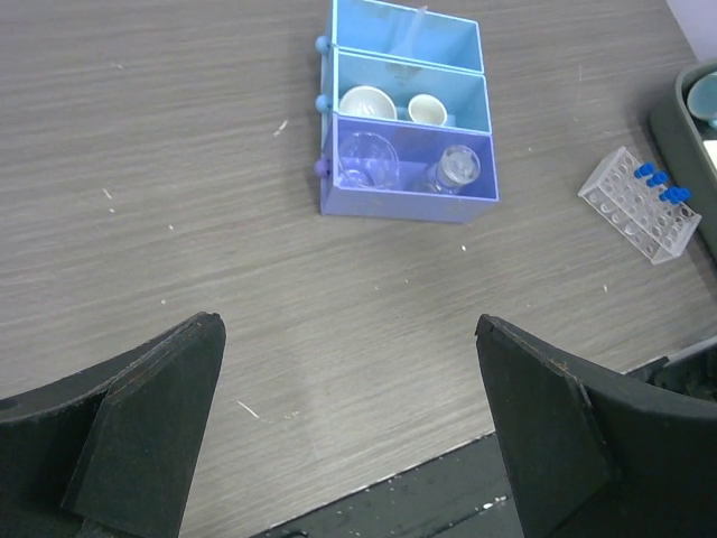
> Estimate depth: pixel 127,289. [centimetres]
39.7
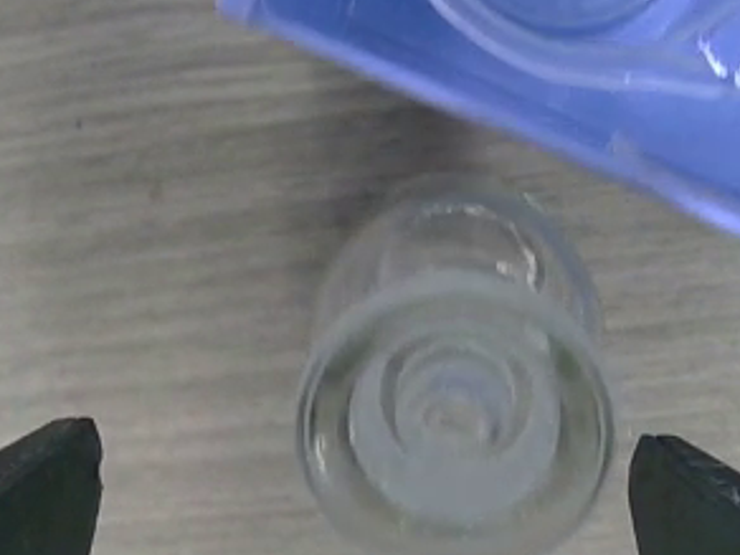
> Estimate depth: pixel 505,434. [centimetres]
11.5
